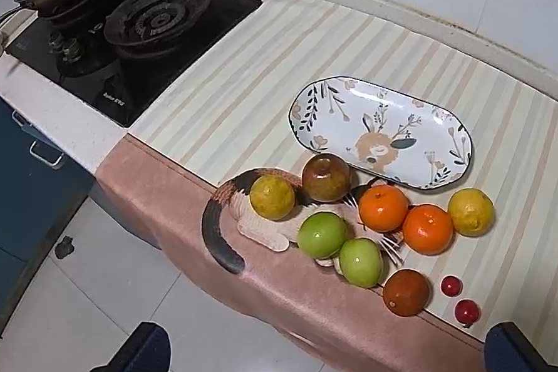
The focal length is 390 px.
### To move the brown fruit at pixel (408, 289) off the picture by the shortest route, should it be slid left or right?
right

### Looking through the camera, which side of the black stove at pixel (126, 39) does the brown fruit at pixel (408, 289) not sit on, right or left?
left

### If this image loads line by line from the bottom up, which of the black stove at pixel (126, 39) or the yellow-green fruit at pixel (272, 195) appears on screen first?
the yellow-green fruit

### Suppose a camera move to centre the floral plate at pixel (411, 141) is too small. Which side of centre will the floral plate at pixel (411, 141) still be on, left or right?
right

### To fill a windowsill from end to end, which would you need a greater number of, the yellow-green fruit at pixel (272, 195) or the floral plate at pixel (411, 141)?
the yellow-green fruit

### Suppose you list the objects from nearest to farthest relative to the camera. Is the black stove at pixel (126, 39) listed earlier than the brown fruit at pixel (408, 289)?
no

